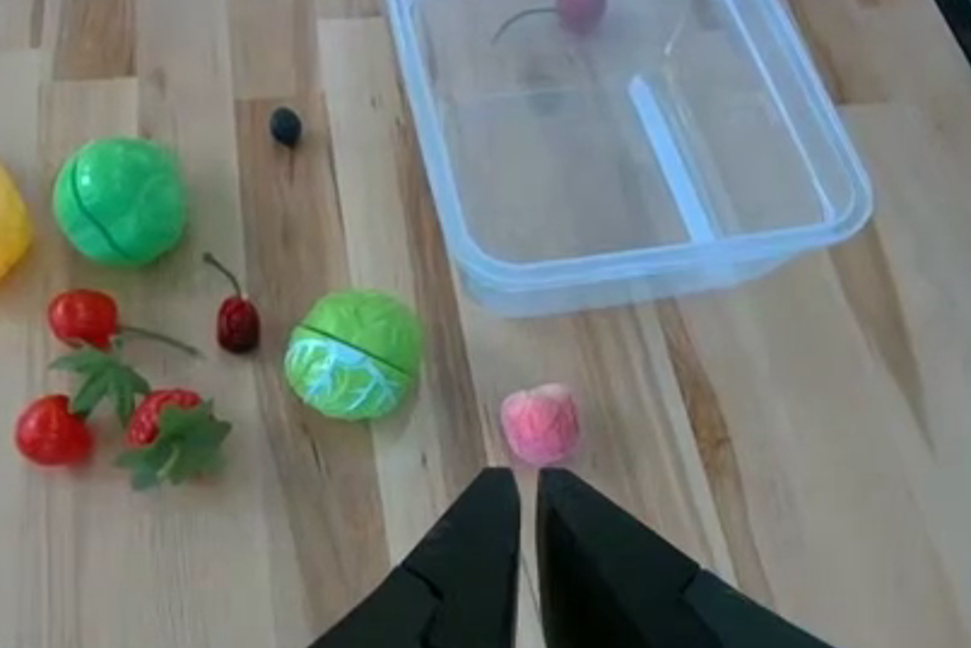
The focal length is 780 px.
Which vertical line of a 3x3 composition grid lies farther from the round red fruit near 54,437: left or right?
right
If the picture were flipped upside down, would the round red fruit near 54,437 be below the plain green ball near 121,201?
no
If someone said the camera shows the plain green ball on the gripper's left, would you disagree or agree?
agree
